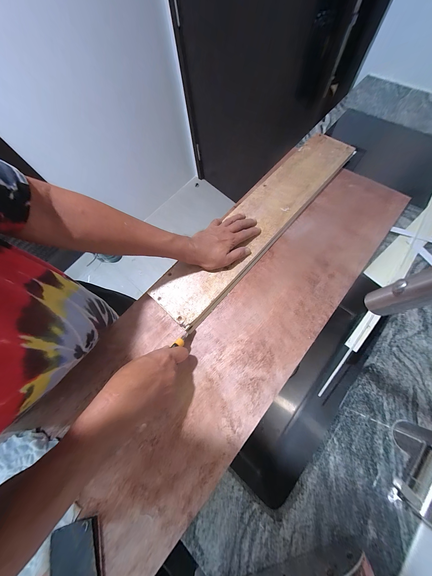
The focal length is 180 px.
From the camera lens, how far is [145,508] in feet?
0.906

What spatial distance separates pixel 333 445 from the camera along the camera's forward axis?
0.304m

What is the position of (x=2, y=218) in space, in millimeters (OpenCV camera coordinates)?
(-230, -75, 196)

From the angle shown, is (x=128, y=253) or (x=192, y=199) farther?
(x=192, y=199)

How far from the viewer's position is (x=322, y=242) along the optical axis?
421 millimetres

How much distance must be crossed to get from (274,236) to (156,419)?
0.432 meters

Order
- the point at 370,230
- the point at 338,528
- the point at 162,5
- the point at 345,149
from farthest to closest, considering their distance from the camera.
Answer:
the point at 162,5, the point at 345,149, the point at 370,230, the point at 338,528

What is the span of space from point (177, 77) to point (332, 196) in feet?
4.039

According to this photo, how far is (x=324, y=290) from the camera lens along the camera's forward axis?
38.1 centimetres

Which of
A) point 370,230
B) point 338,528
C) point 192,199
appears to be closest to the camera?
point 338,528

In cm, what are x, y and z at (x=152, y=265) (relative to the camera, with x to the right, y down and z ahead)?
(-48.9, -17.7, 141.2)

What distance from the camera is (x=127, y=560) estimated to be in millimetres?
260

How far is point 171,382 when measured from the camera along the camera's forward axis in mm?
268

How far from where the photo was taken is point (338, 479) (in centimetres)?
28.8

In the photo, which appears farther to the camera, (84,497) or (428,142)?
(428,142)

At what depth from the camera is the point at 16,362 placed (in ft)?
0.595

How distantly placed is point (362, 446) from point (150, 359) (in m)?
0.376

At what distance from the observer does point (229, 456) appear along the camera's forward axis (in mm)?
294

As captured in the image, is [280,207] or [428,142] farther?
[428,142]

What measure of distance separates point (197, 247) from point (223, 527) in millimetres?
458

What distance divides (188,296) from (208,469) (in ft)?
0.945

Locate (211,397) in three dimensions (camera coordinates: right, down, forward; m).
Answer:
(-0.009, 0.195, 0.325)
